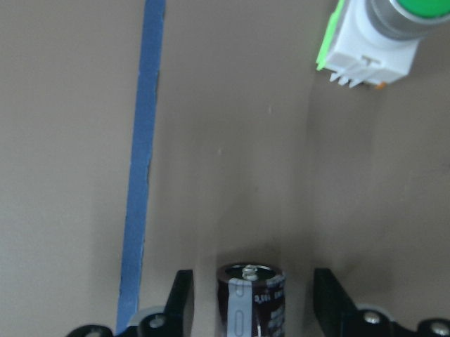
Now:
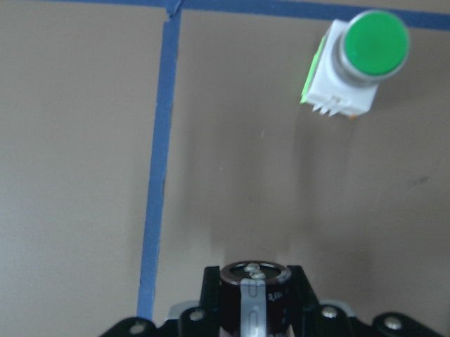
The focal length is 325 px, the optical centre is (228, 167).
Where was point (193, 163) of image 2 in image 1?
[185, 146]
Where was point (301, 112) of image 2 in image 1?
[316, 83]
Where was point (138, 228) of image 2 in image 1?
[117, 225]
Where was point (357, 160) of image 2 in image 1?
[382, 141]
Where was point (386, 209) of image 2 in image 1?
[416, 199]
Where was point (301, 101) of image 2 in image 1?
[318, 68]
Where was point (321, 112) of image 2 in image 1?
[341, 83]
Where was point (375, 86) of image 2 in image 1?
[417, 41]
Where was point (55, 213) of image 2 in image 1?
[13, 207]
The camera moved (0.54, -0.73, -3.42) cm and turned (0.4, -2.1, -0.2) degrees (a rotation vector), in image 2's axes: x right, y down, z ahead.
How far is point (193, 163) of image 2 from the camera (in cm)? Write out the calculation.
Same point in image 1: (185, 146)
Lens distortion: small
Corrected for the turn = (185, 146) rotated by (-0.4, 2.1, 0.2) degrees = (197, 148)
Disparity in y = 148 - 163 = -15 px
Pixels from centre = 148 - 167 = -19 px
Depth = (focal length * move down - pixels from centre * move ahead) / disparity = (325 * (-0.73) - (-19) * (-3.42)) / (-15) = (-237.25 - 64.98) / (-15) = -302.23 / (-15) = 20.1 cm
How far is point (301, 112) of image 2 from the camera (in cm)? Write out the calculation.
Same point in image 1: (316, 83)
Lens distortion: small
Corrected for the turn = (316, 83) rotated by (-0.4, 2.1, 0.2) degrees = (329, 85)
Disparity in x = 329 - 301 = 28 px
Pixels from centre = 329 - 228 = 101 px
Depth = (focal length * move right - pixels from centre * move ahead) / disparity = (325 * 0.54 - 101 * (-3.42)) / 28 = (175.5 - (-345.42)) / 28 = 520.92 / 28 = 18.6 cm
